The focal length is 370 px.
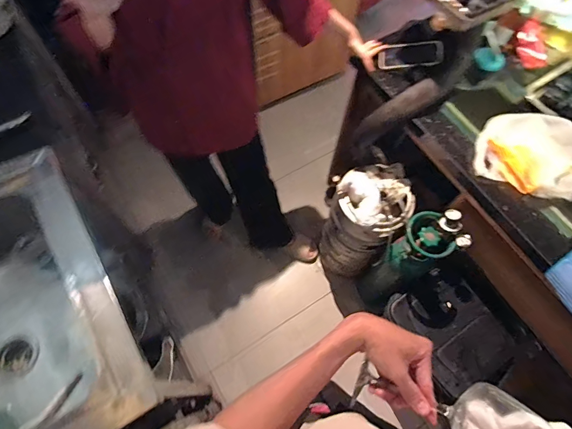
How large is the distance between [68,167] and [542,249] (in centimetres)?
132.9

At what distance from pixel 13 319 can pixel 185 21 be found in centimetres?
109.8

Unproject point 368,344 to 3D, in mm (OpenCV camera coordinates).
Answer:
(101, 158, 454)

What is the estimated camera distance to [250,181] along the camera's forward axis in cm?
140.7

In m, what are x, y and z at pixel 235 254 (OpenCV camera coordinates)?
(-0.215, 0.170, 1.576)

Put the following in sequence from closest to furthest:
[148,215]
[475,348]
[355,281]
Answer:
[475,348] < [355,281] < [148,215]

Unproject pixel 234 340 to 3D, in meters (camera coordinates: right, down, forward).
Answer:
(-0.207, 0.509, 1.515)

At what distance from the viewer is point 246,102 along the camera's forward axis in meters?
1.048

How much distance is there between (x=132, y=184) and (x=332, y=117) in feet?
3.297

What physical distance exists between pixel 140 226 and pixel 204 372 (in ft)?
2.462

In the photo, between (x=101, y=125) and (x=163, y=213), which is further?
(x=163, y=213)

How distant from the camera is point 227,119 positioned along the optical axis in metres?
1.056

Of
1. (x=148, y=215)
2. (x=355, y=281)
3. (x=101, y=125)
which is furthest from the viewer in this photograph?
(x=148, y=215)

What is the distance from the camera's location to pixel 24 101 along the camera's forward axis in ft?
3.510

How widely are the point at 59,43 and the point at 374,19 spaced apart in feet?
5.183

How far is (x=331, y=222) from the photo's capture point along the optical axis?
1276 mm

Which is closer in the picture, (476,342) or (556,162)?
(556,162)

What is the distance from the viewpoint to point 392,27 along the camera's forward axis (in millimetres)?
2040

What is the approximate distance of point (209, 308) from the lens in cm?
150.2

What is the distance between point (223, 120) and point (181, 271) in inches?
27.34

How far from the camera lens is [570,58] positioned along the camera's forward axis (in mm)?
1038

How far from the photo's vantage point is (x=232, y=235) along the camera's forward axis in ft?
5.139
